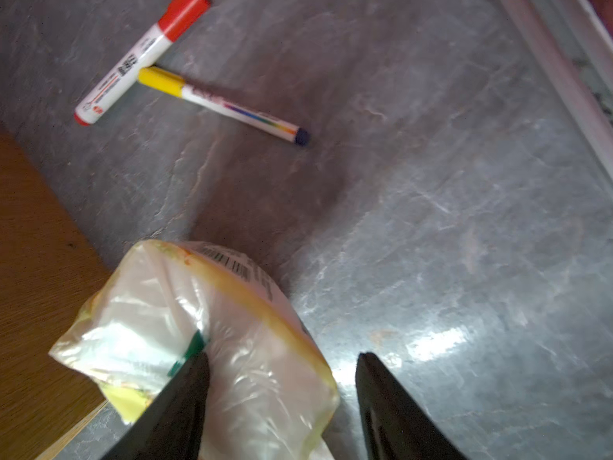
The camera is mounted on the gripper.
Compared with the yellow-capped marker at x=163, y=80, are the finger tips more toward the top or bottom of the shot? The finger tips are nearer the bottom of the shot than the yellow-capped marker at x=163, y=80.
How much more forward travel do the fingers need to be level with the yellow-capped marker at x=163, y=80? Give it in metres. I'd say 0.157 m.
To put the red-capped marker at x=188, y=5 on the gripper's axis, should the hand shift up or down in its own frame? The gripper should go up.
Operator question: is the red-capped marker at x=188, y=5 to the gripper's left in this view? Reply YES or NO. YES
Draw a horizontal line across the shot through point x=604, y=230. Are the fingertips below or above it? In the shot, the fingertips are below point x=604, y=230.
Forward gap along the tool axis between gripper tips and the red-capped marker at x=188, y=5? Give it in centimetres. Close to 16.0 cm.
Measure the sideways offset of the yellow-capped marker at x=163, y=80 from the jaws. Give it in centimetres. It's 8.9 cm left.
